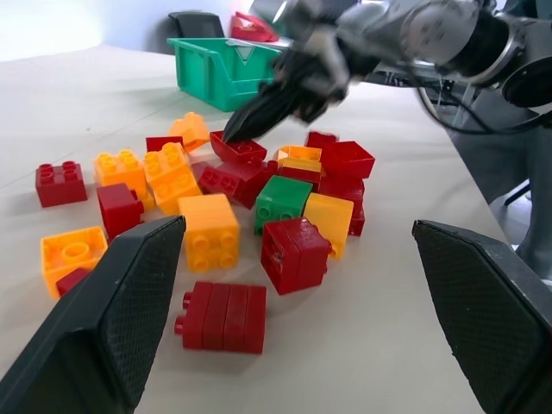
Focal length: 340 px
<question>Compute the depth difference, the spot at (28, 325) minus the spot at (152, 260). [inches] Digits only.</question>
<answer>3.8</answer>
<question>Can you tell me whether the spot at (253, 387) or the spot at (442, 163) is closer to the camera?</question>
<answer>spot at (253, 387)</answer>
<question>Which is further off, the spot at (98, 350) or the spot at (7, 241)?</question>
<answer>spot at (7, 241)</answer>
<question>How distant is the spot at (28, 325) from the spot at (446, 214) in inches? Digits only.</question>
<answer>12.9</answer>
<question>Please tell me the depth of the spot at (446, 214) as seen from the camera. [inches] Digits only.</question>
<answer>12.5</answer>
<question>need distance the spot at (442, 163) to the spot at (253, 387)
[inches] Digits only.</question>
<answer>14.6</answer>
